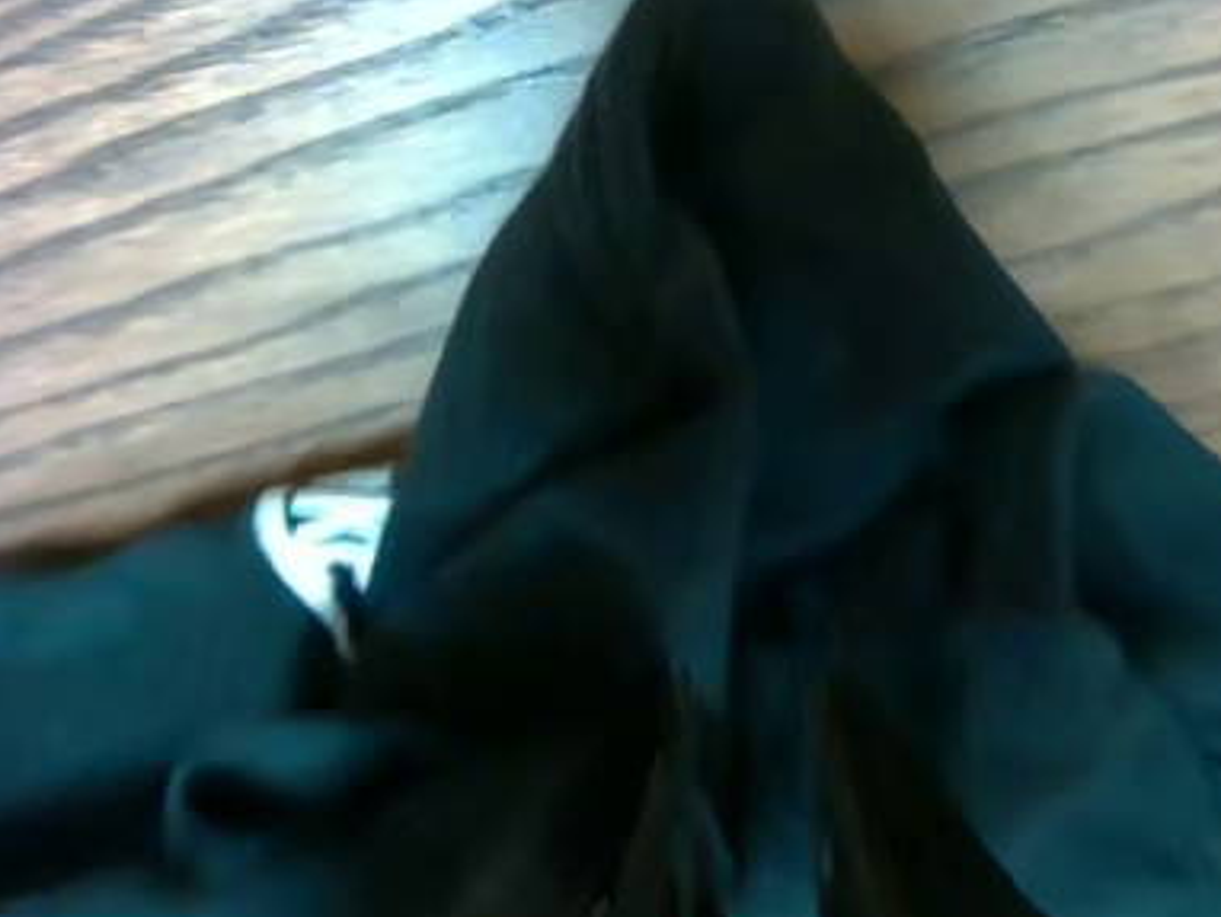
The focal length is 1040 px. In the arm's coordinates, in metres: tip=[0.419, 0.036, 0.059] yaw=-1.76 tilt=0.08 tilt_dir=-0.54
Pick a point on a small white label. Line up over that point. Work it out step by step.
Small white label: at (318, 547)
Spot straight below the gripper: (737, 449)
Gap right in the image: about -0.062 m
Gap up in the image: about -0.013 m
Image right, in the arm's axes = (cos(yaw), sin(yaw)) = (cos(-1.76), sin(-1.76)) = (-0.188, -0.982)
Image up, in the arm's axes = (-sin(yaw), cos(yaw)) = (0.982, -0.188)
Move = gap right * image right + gap up * image up = -0.062 * (-0.188, -0.982) + (-0.013) * (0.982, -0.188) = (-0.001, 0.063) m
New position = tip + move = (0.419, 0.036) + (-0.001, 0.063) = (0.418, 0.099) m
Distance to move = sqrt((-0.001)^2 + 0.063^2) = 0.063 m
Lined up before the move (within 0.02 m)? 0.063 >= 0.02, so no
